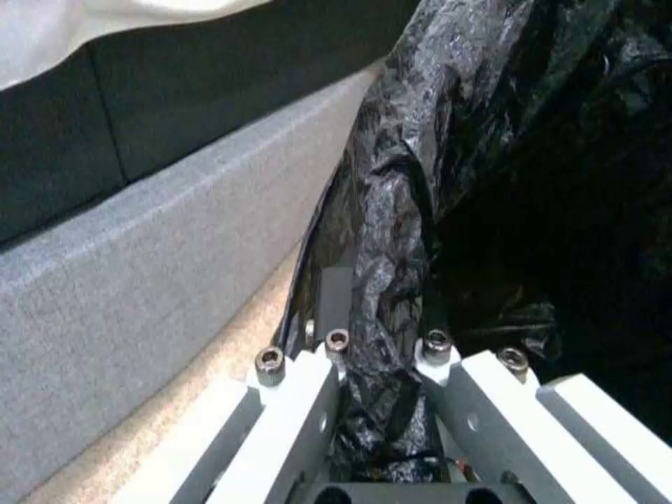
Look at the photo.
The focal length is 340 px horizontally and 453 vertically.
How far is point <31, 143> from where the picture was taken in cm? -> 25.2 cm
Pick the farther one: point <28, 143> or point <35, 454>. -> point <35, 454>
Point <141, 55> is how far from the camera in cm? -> 29.3 cm
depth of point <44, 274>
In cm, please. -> 27.2 cm
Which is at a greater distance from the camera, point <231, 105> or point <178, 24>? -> point <231, 105>
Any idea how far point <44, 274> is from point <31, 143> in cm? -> 7.7 cm
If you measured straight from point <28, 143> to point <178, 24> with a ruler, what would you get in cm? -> 13.9 cm
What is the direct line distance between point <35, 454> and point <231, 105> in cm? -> 31.9 cm
